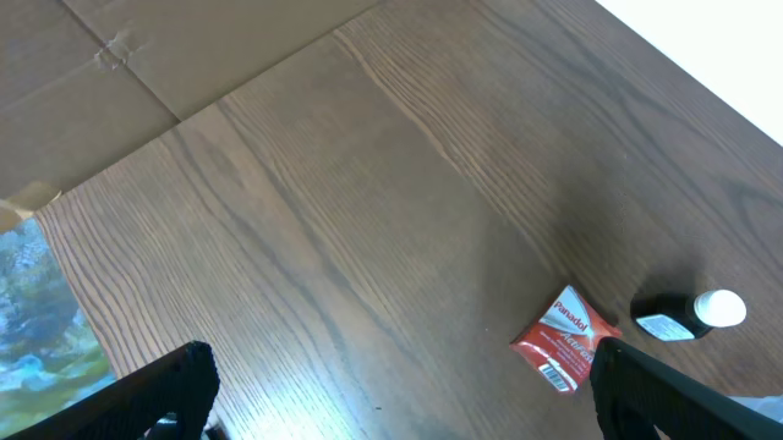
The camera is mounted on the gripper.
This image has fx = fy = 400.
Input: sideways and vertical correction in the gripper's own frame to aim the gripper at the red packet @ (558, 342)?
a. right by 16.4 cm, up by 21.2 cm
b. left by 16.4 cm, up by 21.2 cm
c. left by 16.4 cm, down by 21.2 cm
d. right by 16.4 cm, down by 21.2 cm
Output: d
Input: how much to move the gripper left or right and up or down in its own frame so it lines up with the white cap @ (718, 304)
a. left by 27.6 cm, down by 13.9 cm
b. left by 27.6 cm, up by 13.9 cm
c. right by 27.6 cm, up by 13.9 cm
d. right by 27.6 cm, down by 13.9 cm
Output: d
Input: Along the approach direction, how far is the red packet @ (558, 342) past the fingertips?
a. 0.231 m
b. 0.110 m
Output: a
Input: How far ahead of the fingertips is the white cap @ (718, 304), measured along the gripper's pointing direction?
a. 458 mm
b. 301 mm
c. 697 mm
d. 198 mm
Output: d
